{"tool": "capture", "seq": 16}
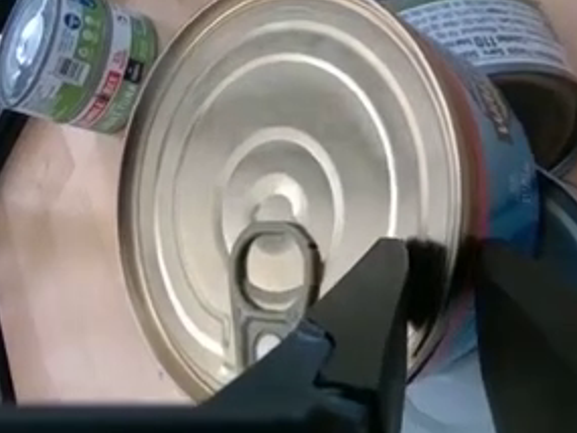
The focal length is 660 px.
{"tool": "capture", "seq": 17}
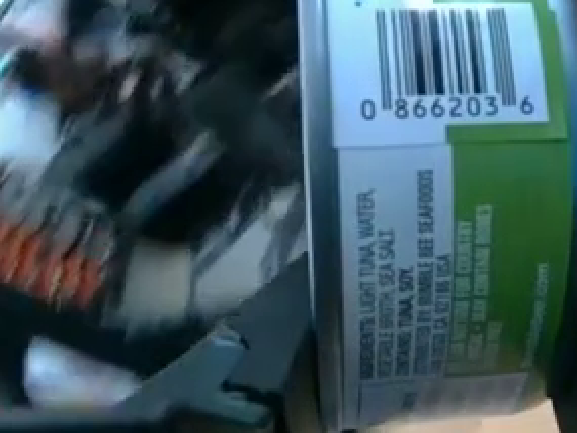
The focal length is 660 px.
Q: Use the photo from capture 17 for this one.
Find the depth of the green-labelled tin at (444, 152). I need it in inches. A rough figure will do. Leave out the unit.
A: 3
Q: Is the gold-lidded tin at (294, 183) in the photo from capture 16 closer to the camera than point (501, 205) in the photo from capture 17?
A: no
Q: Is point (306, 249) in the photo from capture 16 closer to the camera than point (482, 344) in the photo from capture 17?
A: no
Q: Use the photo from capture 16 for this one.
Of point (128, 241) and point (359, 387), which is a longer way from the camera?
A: point (128, 241)
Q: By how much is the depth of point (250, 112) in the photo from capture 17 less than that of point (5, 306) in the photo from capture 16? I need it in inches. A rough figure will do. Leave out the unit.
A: 11
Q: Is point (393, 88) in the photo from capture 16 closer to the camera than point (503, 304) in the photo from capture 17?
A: no
